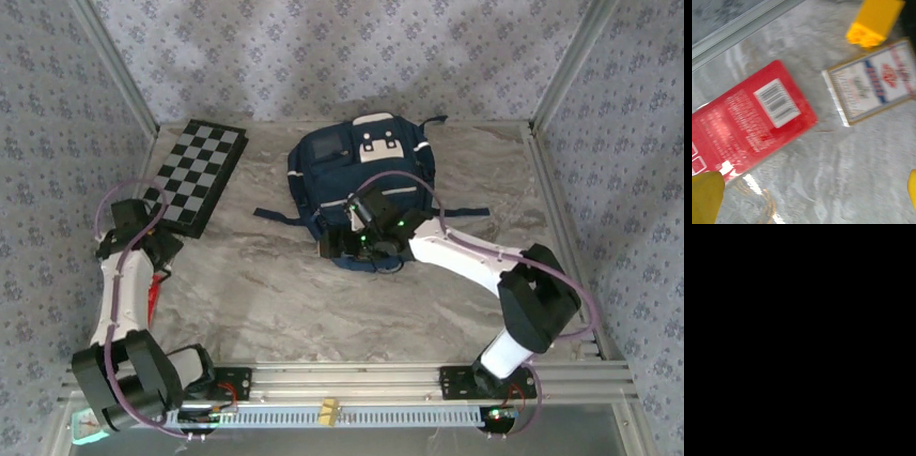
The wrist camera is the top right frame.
- Wrist-cam up/down from the tool axis toward the playing-card box seen at (877, 81): up
- the red box seen at (740, 123) separation from fingertips (cm): 11.4
- claw tip to the yellow block seen at (873, 21) distance (cm): 14.7
- L/R of the playing-card box seen at (877, 81) w.r.t. gripper: right
